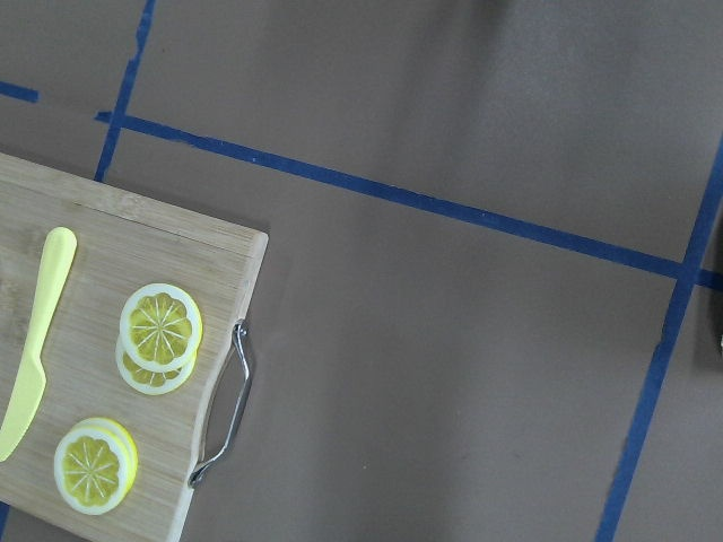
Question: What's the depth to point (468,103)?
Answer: Around 0.34 metres.

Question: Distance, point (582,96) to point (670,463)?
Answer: Around 0.23 metres.

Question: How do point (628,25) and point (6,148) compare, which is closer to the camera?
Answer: Point (628,25).

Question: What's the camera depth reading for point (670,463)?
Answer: Around 0.31 metres.

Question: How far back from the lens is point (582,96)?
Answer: Around 0.33 metres.

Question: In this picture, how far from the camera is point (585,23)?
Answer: Around 0.33 metres.

